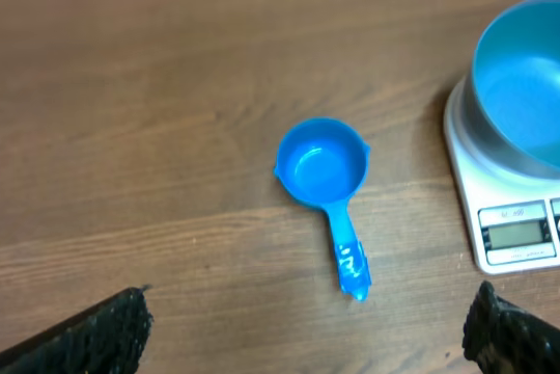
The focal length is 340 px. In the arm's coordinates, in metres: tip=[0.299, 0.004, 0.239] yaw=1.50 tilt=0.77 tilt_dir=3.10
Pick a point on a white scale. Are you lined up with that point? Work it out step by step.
White scale: at (546, 222)
Going straight down, the gripper lands at: (316, 299)
Offset right in the picture: about 0.223 m
Offset up in the picture: about 0.073 m
Picture right, in the arm's axes = (cos(yaw), sin(yaw)) = (cos(1.50), sin(1.50)) = (0.071, 0.997)
Picture up, in the arm's axes = (-sin(yaw), cos(yaw)) = (-0.997, 0.071)
Move = offset right * picture right + offset up * picture up = 0.223 * (0.071, 0.997) + 0.073 * (-0.997, 0.071) = (-0.057, 0.228) m
Goal = tip + move = (0.299, 0.004) + (-0.057, 0.228) = (0.242, 0.232) m
Distance to move = sqrt((-0.057)^2 + 0.228^2) = 0.235 m
Lined up (within 0.02 m)? 0.235 >= 0.02, so no
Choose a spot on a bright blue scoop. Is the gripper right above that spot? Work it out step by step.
Bright blue scoop: at (325, 151)
Going straight down, the gripper lands at: (316, 299)
Offset right in the picture: about 0.007 m
Offset up in the picture: about 0.152 m
Picture right, in the arm's axes = (cos(yaw), sin(yaw)) = (cos(1.50), sin(1.50)) = (0.071, 0.997)
Picture up, in the arm's axes = (-sin(yaw), cos(yaw)) = (-0.997, 0.071)
Move = offset right * picture right + offset up * picture up = 0.007 * (0.071, 0.997) + 0.152 * (-0.997, 0.071) = (-0.151, 0.018) m
Goal = tip + move = (0.299, 0.004) + (-0.151, 0.018) = (0.148, 0.022) m
Distance to move = sqrt((-0.151)^2 + 0.018^2) = 0.152 m
Lined up (within 0.02 m)? 0.152 >= 0.02, so no
